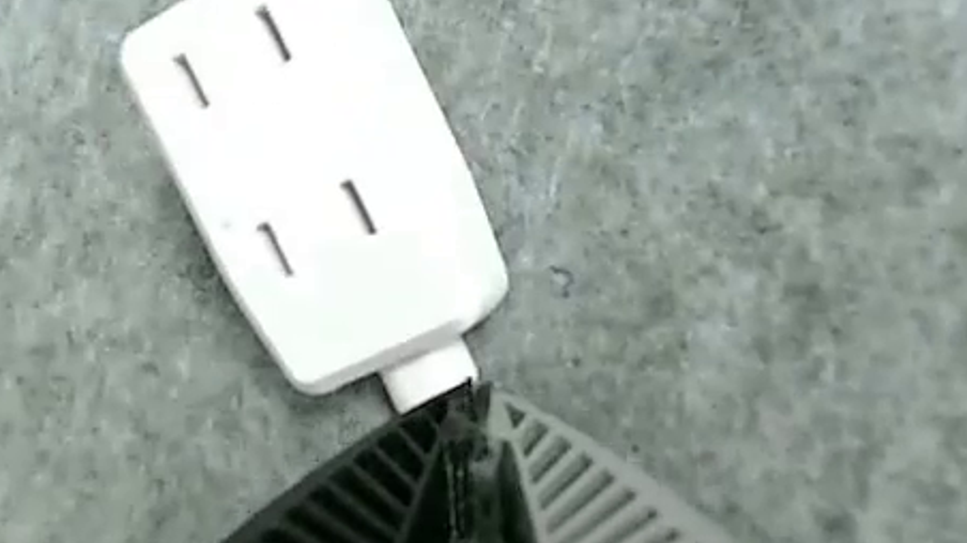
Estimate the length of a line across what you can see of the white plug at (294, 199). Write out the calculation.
Actual size ≈ 3.2 cm
Edges: (206, 241), (448, 127)
Size in the image = √((448 − 206)² + (241 − 127)²) = 268 px
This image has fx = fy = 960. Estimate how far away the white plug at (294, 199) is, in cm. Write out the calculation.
Depth = focal length × actual size ÷ size in the image = 960 × 3.2 ÷ 268 = 11.5 cm
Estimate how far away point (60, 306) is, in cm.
14.4
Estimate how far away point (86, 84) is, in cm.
14.6
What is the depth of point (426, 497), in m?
0.110
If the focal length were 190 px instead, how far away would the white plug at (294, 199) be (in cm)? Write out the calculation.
Depth = focal length × actual size ÷ size in the image = 190 × 3.2 ÷ 268 = 2.3 cm
